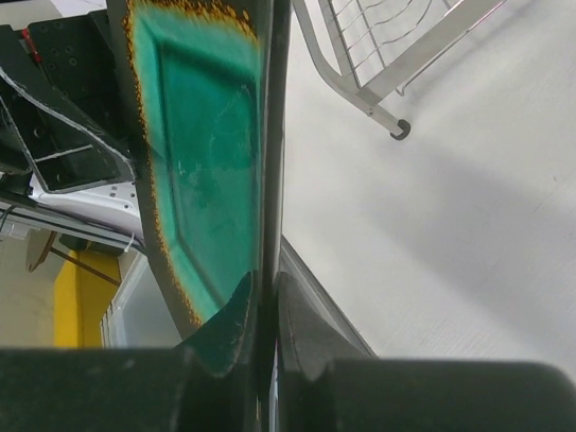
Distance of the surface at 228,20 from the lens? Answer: I'd say 142 mm.
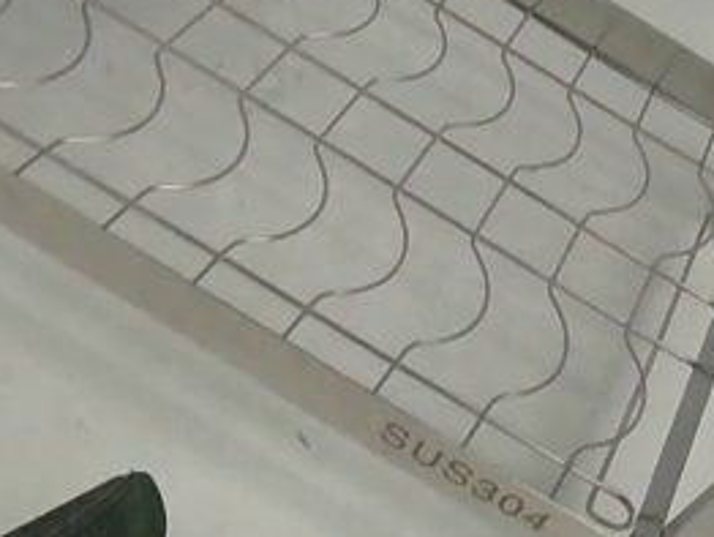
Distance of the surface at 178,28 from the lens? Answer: I'd say 531 mm.
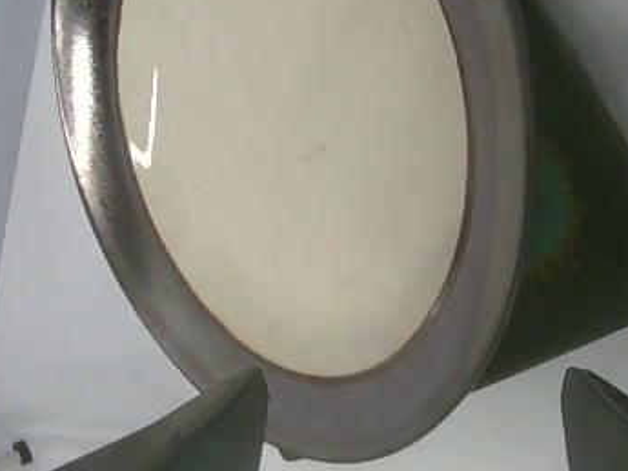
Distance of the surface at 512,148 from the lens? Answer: I'd say 166 mm.
